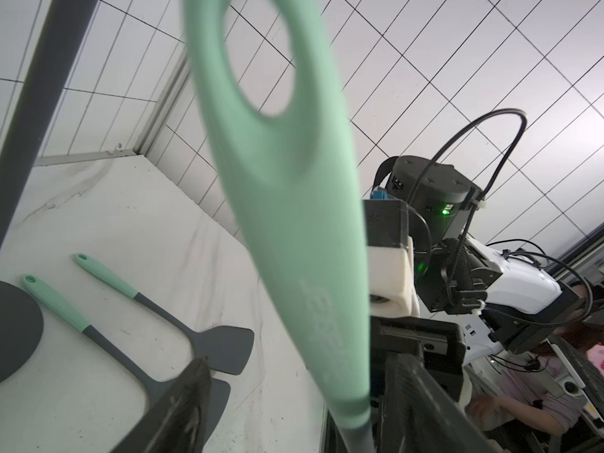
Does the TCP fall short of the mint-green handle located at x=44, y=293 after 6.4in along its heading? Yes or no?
yes
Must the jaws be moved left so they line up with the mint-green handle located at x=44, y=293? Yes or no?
yes
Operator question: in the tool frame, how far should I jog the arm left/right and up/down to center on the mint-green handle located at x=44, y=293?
13.3in to the left; 6.4in down
